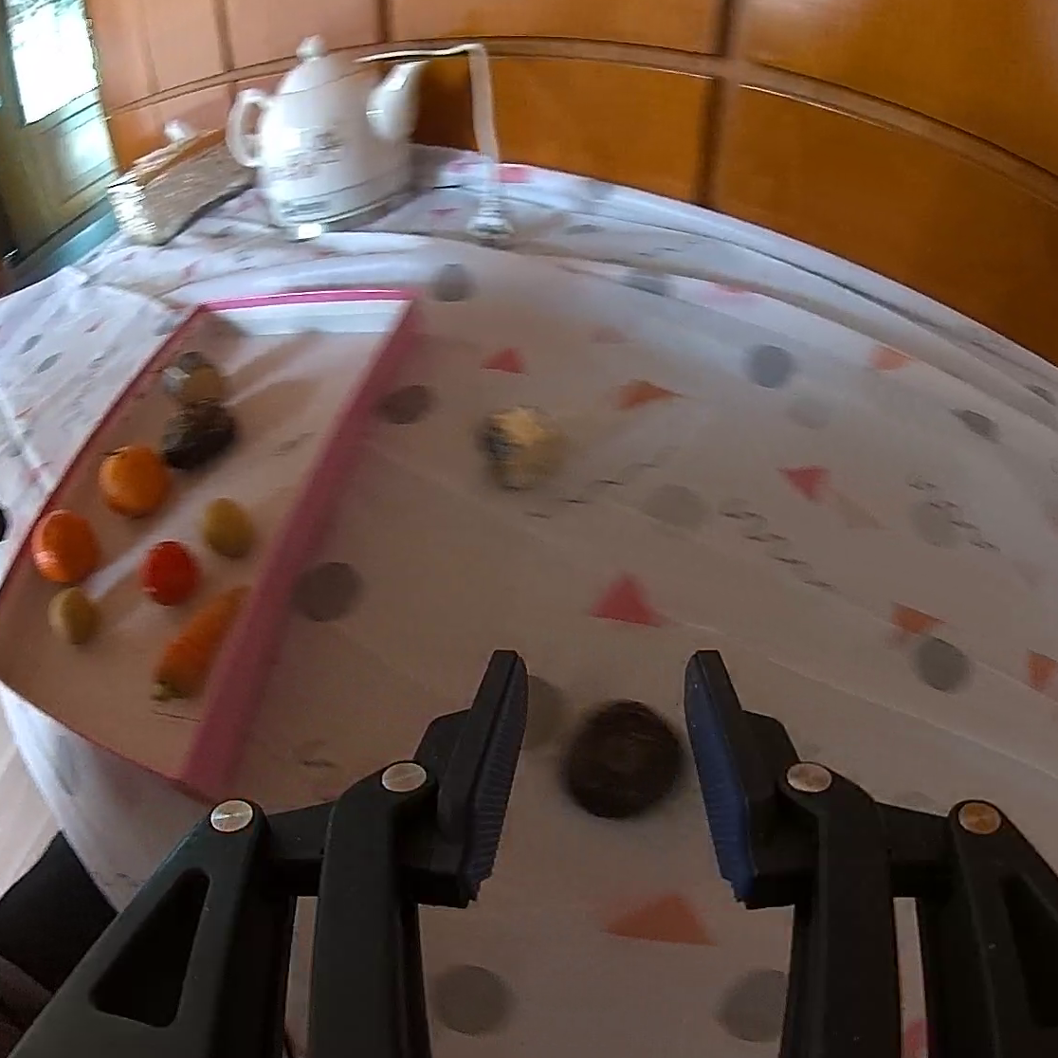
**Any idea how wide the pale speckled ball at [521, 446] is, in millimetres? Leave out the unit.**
38

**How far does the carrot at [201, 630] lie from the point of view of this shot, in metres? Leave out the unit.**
0.206

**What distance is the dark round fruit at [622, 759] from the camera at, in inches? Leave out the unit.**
7.3

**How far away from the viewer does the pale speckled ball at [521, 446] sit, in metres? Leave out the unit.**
0.267

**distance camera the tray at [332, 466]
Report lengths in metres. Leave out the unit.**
0.262

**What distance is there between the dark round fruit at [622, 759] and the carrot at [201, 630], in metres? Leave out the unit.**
0.185

